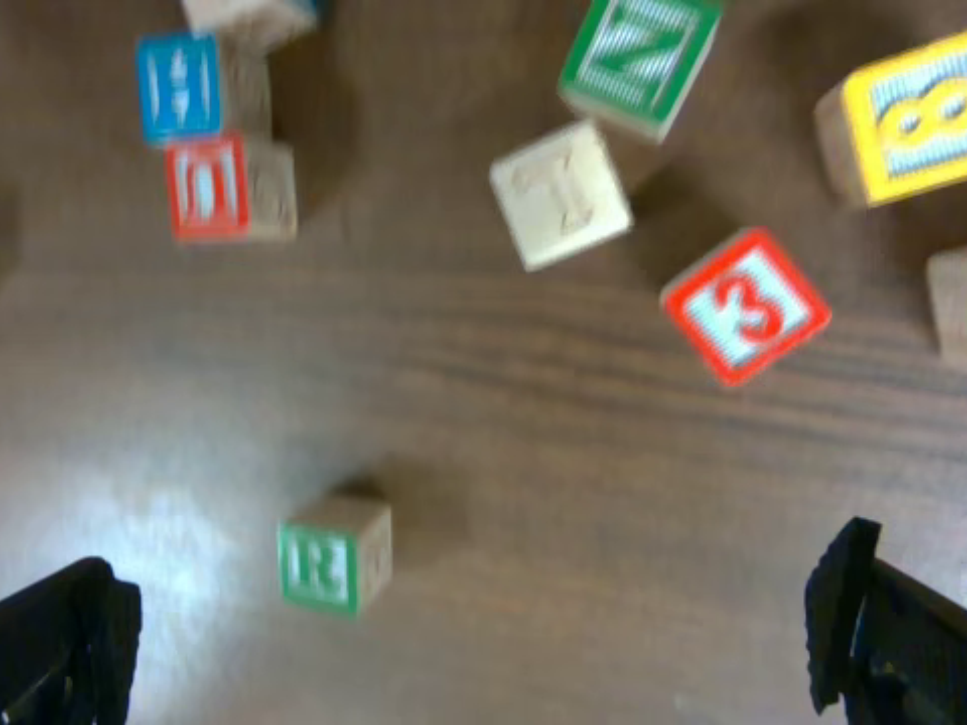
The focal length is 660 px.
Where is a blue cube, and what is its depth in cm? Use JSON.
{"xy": [206, 81], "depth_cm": 20.1}
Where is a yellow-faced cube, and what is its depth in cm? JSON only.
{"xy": [921, 117], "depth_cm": 14.6}
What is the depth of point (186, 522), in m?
0.28
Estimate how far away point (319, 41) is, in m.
0.22
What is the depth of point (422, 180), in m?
0.22
